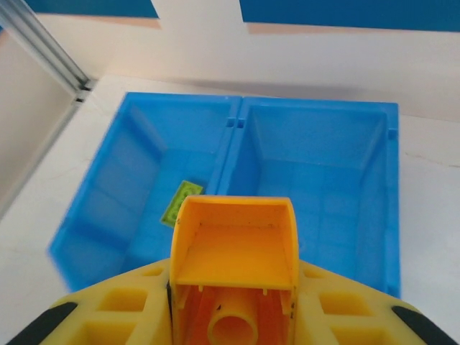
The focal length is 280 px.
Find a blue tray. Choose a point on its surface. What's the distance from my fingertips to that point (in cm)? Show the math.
Where the fingertips would meet: pixel (232, 273), depth ~ 9.4 cm
Blue tray: pixel (321, 154), depth ~ 35.1 cm
Forward = object depth - fingertip depth = 35.1 - 9.4 = 25.7 cm
Right of the fingertips ~ 11.4 cm
Down from the fingertips ~ -5.6 cm
Total distance = sqrt(forward**2 + right**2 + down**2) = sqrt(25.7**2 + 11.4**2 + (-5.6)**2) = 28.7 cm
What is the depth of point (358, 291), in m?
0.069
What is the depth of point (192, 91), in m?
0.487
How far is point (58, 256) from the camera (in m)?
0.272
